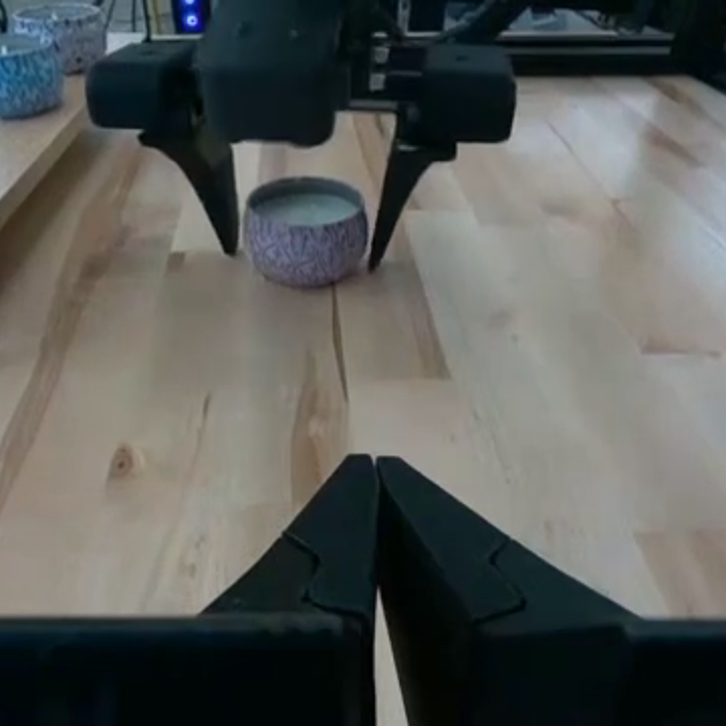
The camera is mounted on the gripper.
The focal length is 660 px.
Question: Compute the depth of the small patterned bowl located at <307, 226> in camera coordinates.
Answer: approximately 12.0 inches

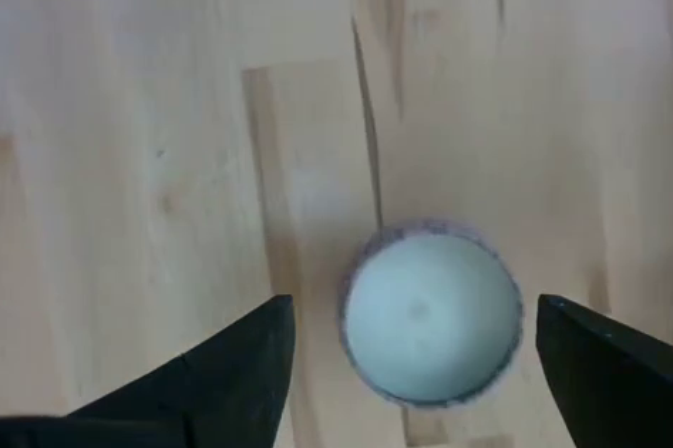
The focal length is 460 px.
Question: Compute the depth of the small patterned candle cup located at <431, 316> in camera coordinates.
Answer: approximately 6.0 inches

